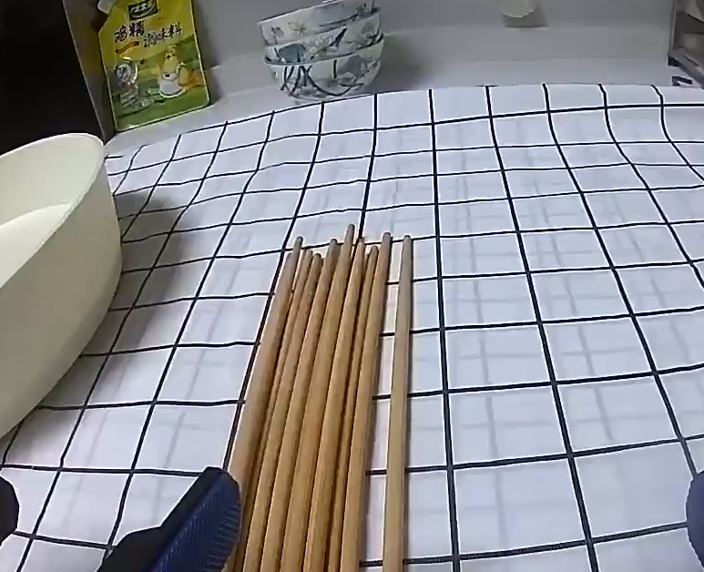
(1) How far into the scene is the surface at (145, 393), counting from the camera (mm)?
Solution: approx. 268 millimetres
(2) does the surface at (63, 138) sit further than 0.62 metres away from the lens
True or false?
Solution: false
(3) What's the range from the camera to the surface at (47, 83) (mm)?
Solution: approx. 563 millimetres
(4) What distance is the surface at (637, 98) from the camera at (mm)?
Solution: approx. 393 millimetres
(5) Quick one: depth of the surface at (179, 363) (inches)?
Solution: approx. 11.1 inches
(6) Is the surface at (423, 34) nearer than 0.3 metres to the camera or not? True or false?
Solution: false
